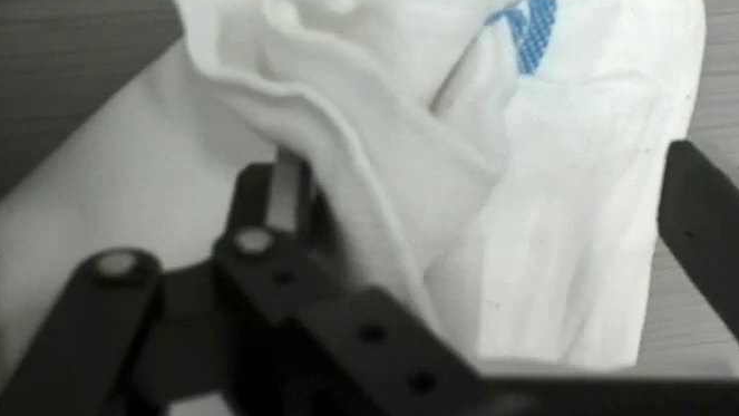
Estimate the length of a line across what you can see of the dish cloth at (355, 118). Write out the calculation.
Physical span ≈ 15.0 cm
Opposite edges: (90, 120), (688, 117)
Apparent span = √((688 - 90)² + (120 - 117)²) = 598 px
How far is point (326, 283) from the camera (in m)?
0.11
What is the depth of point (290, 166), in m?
0.15
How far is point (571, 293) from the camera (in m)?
0.21
